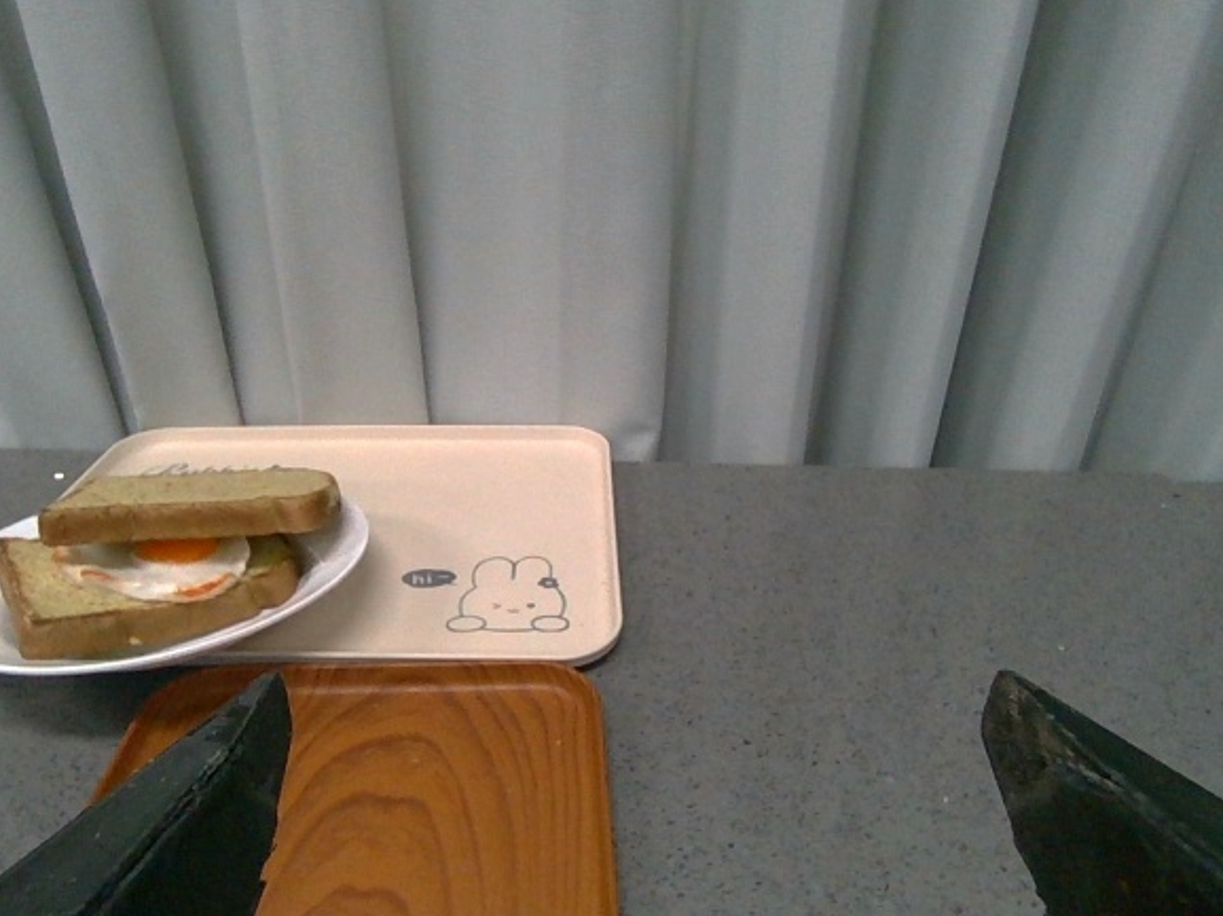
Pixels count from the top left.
> Were the egg seen at x=161, y=568 exchanged with an item placed at the very middle of the picture, in which direction, right or left, would the item be carried?
Left.
> Turned upside down by a half turn, would the image show the egg seen at x=161, y=568 in its right half?
Yes.
